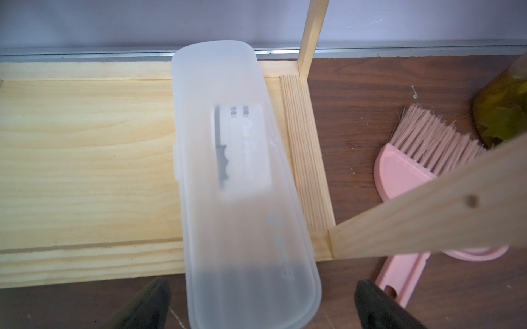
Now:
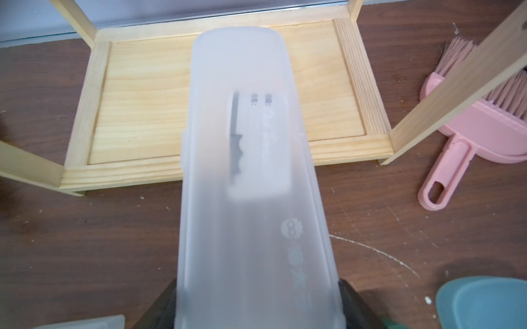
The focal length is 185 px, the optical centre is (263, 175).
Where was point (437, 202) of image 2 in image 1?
hidden
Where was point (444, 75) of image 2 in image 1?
[399, 147]
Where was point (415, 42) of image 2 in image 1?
[372, 104]
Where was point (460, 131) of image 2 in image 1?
hidden
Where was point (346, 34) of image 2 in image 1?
[293, 94]
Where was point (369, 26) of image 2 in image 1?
[324, 82]
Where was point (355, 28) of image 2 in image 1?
[304, 88]
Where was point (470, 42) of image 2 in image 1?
[428, 111]
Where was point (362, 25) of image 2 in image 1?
[317, 81]
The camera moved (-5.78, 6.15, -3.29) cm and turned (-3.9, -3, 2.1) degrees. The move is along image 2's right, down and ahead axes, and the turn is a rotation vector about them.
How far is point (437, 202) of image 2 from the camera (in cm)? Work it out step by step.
Match in image 1: hidden, so can't triangulate
Depth ≈ 17.3 cm
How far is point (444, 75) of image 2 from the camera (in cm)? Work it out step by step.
Match in image 1: (399, 147)
Lens distortion: small, but non-square pixels can throw off triangulation
Depth ≈ 20.8 cm
